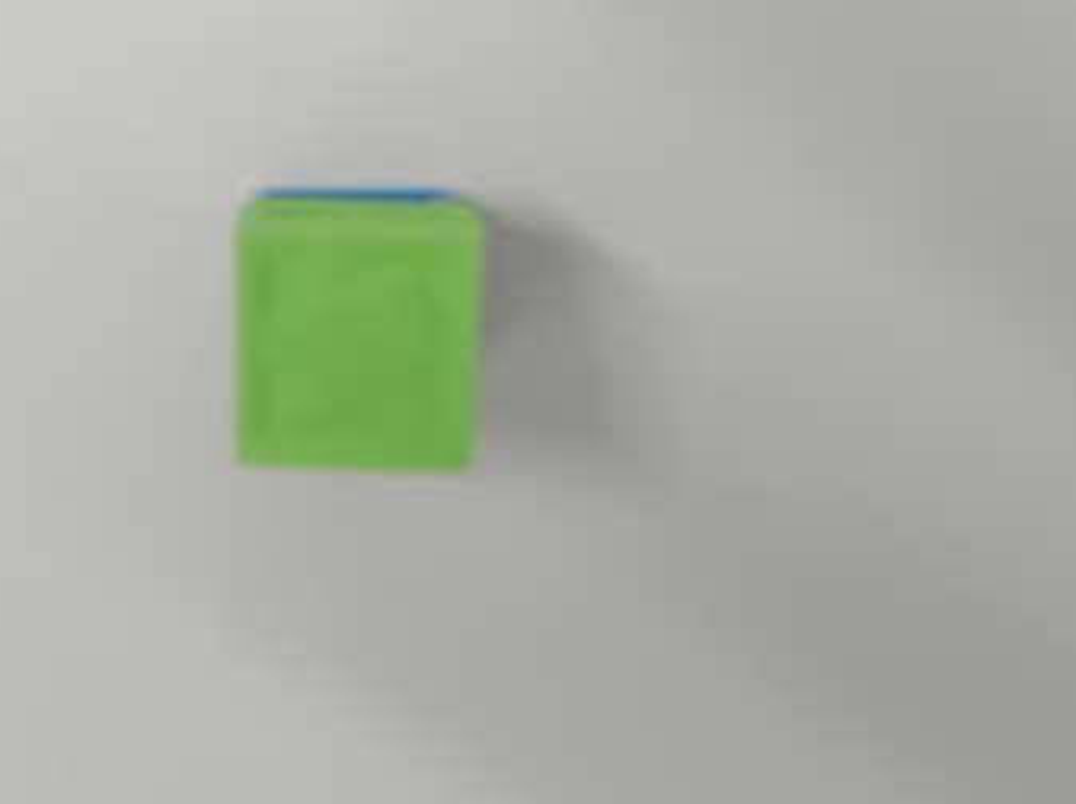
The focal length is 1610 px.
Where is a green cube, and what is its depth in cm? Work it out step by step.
Position in the image: (352, 279)
Edges: (241, 330), (477, 330)
Apparent span = 477 − 241 = 236 px
Physical span ≈ 5.2 cm
Distance from the camera = focal length × physical span ÷ apparent span = 1610 × 5.2 ÷ 236 = 35.5 cm
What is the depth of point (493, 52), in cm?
43.8
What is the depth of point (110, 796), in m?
0.498
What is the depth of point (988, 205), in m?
0.449
